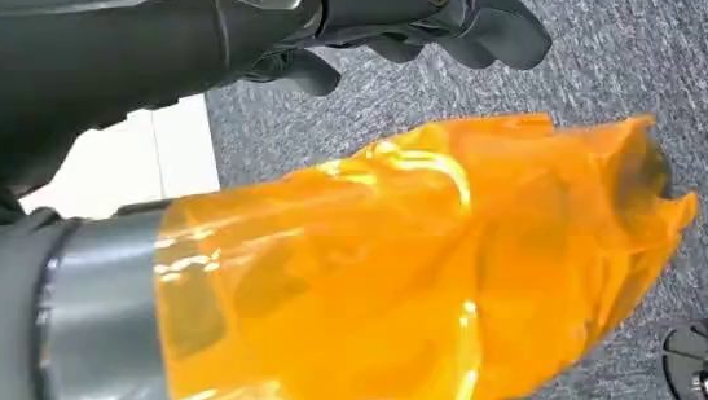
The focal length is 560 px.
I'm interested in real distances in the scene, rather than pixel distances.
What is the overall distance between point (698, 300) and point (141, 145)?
873 millimetres

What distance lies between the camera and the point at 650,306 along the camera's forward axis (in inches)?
19.40

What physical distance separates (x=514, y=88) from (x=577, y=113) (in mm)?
81

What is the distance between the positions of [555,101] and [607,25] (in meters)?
0.088

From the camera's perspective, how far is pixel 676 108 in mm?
472

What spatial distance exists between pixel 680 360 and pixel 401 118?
0.421m

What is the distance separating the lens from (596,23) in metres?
0.526

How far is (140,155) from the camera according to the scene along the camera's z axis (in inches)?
38.60

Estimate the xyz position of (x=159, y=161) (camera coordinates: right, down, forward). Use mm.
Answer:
(-334, -68, 999)

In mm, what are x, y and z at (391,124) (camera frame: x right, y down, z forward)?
(51, -99, 732)

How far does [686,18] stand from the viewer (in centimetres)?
46.5

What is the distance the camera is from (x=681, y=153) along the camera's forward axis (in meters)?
0.470

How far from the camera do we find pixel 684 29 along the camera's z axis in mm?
466

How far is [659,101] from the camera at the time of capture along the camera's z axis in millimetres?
483

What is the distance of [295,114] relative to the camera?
2.915 feet

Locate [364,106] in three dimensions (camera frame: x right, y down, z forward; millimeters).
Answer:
(16, -129, 772)

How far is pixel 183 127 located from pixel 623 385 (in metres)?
0.855
